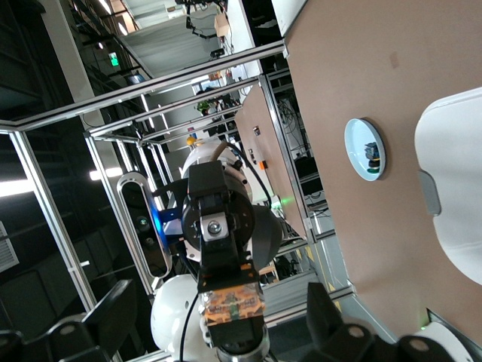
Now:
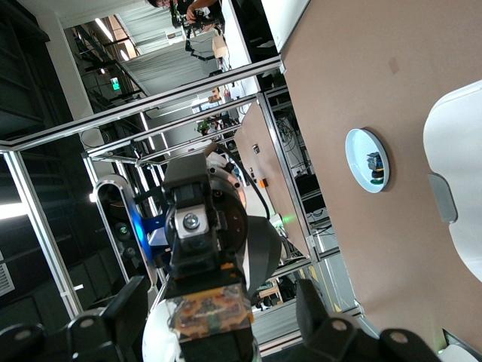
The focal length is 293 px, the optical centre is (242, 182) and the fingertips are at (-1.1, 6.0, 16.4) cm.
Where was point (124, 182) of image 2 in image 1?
[144, 179]
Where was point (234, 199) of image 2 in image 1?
[243, 197]
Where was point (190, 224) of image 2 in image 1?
[213, 229]
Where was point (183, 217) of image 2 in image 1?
[207, 224]
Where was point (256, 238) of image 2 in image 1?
[259, 227]
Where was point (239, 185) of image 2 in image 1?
[246, 180]
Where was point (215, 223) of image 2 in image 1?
[233, 227]
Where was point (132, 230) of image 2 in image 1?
[152, 223]
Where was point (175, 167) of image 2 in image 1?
[197, 176]
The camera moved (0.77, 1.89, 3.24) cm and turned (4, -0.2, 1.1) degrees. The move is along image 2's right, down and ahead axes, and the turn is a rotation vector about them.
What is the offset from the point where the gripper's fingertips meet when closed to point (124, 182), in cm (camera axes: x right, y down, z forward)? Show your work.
Same point in image 1: (144, 179)
Lens distortion: small
Corrected for the turn = (144, 179) rotated by (-4, 0.2, -1.1) degrees = (145, 201)
Parallax in x = 145 - 124 = 21 px
Pixels from centre = 145 - 242 = -97 px
Depth = (focal length * move right - pixels from centre * move ahead) / parallax = (293 * 0.77 - (-97) * 3.24) / 21 = (225.61 - (-314.28)) / 21 = 539.89 / 21 = 25.7 cm
Right of the camera = (x - centre x) * depth / focal length = (124 - 242) * 25.7 / 293 = -10.4 cm
Down from the camera = (y - centre y) * depth / focal length = (182 - 182) * 25.7 / 293 = 0.0 cm
Offset = (right, down, depth) - fingertips = (-10.4, 0.0, 25.7) - (-1.1, 6.0, 16.4) = (-9.3, -6.0, 9.3) cm
Between the fingers? no
